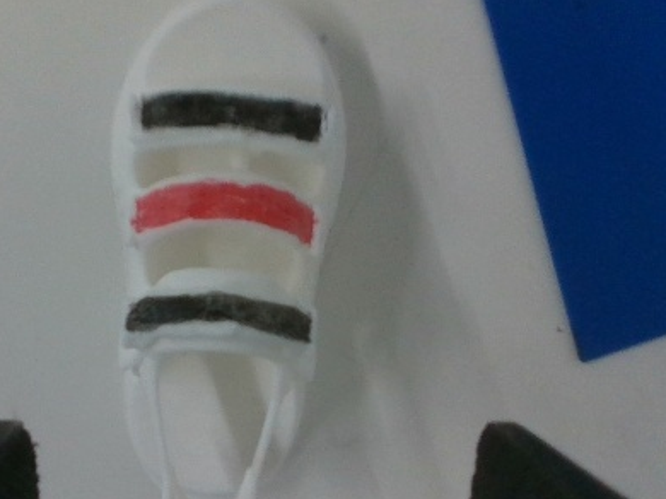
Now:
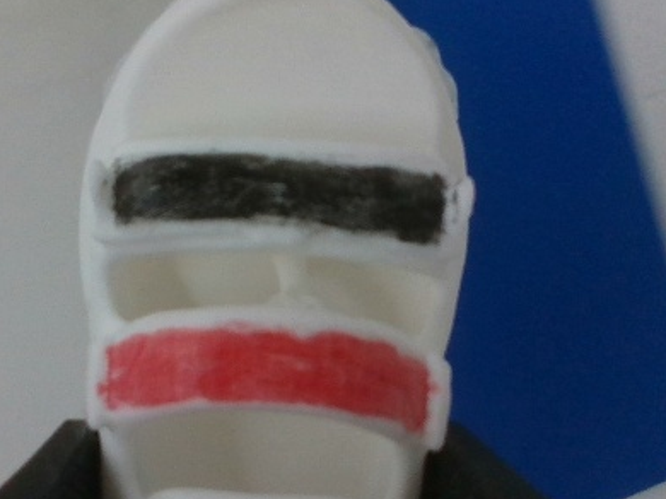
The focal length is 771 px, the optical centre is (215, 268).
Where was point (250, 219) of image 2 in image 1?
moved
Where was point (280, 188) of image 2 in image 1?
moved
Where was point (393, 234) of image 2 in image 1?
moved
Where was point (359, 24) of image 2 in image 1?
moved
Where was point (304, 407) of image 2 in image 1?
moved
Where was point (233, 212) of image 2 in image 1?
moved
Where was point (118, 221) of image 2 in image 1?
moved
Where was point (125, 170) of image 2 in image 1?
moved
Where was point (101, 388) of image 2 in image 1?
moved
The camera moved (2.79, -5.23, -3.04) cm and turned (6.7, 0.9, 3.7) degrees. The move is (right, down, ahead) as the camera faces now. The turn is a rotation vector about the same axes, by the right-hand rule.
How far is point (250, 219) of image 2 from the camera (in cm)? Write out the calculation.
Match in image 1: it moved, so can't triangulate
Estimated depth ≈ 8.7 cm
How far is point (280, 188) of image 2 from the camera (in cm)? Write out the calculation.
Match in image 1: it moved, so can't triangulate
Estimated depth ≈ 8.7 cm
